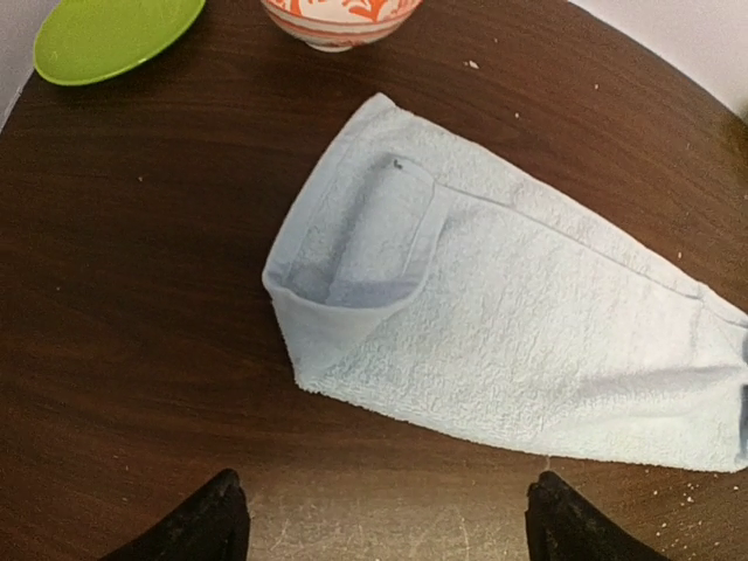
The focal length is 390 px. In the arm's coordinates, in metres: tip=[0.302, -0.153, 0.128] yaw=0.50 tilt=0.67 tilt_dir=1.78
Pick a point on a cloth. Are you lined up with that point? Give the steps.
Cloth: at (452, 298)
Where the gripper would land, going straight down: (340, 432)
Gap right in the picture ≈ 0.064 m
Gap up in the picture ≈ 0.077 m
Picture right, in the arm's axes = (cos(yaw), sin(yaw)) = (cos(0.50), sin(0.50)) = (0.878, 0.479)
Picture up, in the arm's axes = (-sin(yaw), cos(yaw)) = (-0.479, 0.878)
Move = gap right × picture right + gap up × picture up = 0.064 × (0.878, 0.479) + 0.077 × (-0.479, 0.878) = (0.019, 0.098) m
New position = tip + move = (0.302, -0.153) + (0.019, 0.098) = (0.321, -0.055) m
Distance to move = √(0.019² + 0.098²) = 0.100 m
Lined up (within 0.02 m)? 0.100 ≥ 0.02, so no
